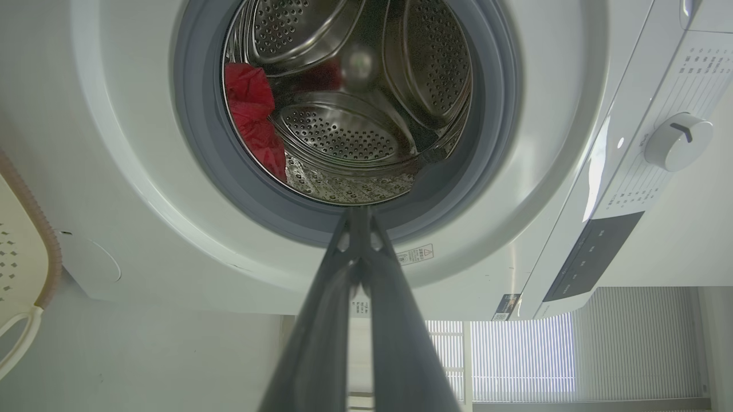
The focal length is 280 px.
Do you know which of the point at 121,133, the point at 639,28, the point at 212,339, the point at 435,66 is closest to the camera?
the point at 639,28

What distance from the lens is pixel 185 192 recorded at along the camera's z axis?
0.352 meters

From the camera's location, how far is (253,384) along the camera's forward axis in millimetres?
1189

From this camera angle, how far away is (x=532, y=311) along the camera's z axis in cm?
42.2

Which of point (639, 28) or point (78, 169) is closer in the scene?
point (639, 28)

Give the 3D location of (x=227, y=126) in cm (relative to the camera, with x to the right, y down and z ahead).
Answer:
(-18.0, -9.7, 37.2)

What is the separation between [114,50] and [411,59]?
1.617 ft

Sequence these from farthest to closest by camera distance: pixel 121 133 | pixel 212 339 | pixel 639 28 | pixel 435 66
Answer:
pixel 212 339, pixel 435 66, pixel 121 133, pixel 639 28

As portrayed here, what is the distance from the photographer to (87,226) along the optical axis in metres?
0.370

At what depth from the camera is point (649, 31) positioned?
22.1 cm

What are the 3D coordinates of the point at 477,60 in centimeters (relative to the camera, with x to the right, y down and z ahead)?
(10.3, -12.5, 25.2)

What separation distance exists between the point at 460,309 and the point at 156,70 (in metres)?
0.479

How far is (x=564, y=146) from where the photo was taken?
0.929 ft

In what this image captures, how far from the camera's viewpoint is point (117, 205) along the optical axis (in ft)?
1.129

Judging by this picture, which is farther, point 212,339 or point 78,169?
point 212,339

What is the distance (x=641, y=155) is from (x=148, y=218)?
1.868 ft

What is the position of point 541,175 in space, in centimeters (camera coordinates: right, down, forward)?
(19.4, -2.7, 30.6)

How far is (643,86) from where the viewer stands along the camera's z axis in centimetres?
24.6

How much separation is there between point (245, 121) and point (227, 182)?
0.575 ft

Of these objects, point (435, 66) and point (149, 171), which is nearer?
point (149, 171)

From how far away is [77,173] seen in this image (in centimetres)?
32.1

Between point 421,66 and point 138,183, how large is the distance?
0.536m

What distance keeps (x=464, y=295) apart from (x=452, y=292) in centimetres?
2.0
